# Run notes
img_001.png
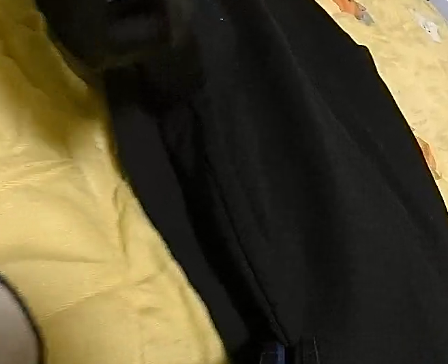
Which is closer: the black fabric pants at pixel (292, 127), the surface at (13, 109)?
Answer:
The surface at (13, 109)
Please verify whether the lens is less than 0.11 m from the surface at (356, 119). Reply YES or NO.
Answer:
NO
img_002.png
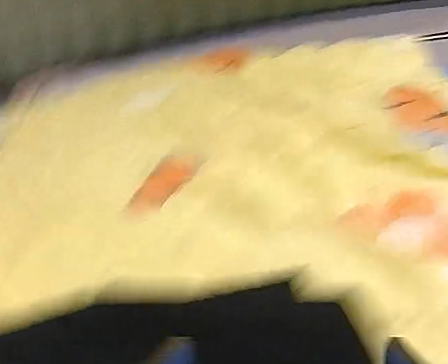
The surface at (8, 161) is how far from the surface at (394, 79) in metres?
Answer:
Approximately 0.480 m
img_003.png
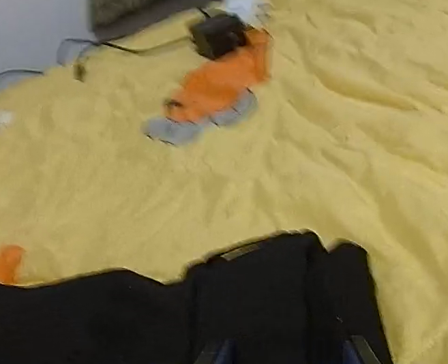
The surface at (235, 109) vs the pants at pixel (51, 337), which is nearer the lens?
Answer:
The pants at pixel (51, 337)
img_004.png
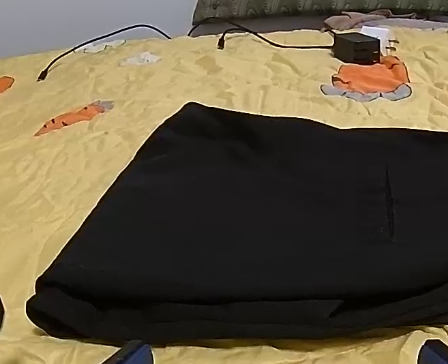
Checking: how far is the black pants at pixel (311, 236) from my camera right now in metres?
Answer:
Approximately 0.260 m
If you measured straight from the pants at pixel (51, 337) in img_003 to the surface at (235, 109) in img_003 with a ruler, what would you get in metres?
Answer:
Approximately 0.238 m
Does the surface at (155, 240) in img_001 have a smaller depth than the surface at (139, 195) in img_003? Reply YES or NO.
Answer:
YES
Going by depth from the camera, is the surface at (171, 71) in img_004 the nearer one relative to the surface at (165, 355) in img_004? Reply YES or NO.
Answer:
NO
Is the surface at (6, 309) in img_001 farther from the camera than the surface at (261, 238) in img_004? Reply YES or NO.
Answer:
NO
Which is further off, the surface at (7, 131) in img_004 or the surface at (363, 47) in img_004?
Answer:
The surface at (363, 47) in img_004
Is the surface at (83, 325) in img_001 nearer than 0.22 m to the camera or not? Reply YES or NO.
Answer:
YES
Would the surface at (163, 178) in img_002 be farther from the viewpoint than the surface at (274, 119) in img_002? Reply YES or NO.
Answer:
NO
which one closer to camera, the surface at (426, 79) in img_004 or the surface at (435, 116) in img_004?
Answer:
The surface at (435, 116) in img_004
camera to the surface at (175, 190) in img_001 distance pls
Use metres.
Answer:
Approximately 0.183 m
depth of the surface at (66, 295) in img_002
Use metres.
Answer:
Approximately 0.313 m
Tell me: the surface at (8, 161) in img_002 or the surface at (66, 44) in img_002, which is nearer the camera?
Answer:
The surface at (8, 161) in img_002
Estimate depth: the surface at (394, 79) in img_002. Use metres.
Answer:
Approximately 0.606 m
